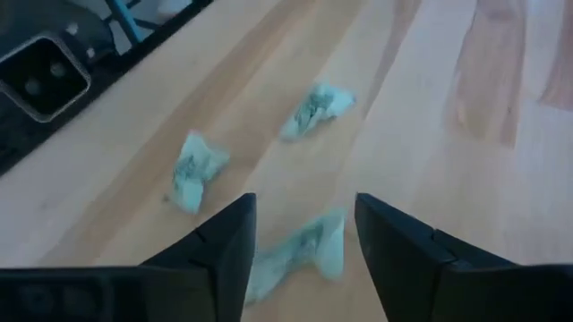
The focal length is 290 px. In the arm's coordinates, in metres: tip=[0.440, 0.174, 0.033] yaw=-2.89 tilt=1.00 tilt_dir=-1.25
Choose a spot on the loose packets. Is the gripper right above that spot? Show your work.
Loose packets: pixel (303, 245)
Where the gripper would land: (314, 239)
Offset right in the picture ~ -0.006 m
Offset up in the picture ~ -0.003 m
Picture right, in the arm's axes = (cos(yaw), sin(yaw)) = (cos(-2.89), sin(-2.89)) = (-0.969, -0.249)
Picture up, in the arm's axes = (-sin(yaw), cos(yaw)) = (0.249, -0.969)
Move = offset right * picture right + offset up * picture up = -0.006 * (-0.969, -0.249) + (-0.003) * (0.249, -0.969) = (0.005, 0.004) m
Goal = tip + move = (0.440, 0.174) + (0.005, 0.004) = (0.445, 0.178) m
Length of the move = sqrt(0.005**2 + 0.004**2) = 0.006 m
Lined up (within 0.02 m)? 0.006 < 0.02, so yes
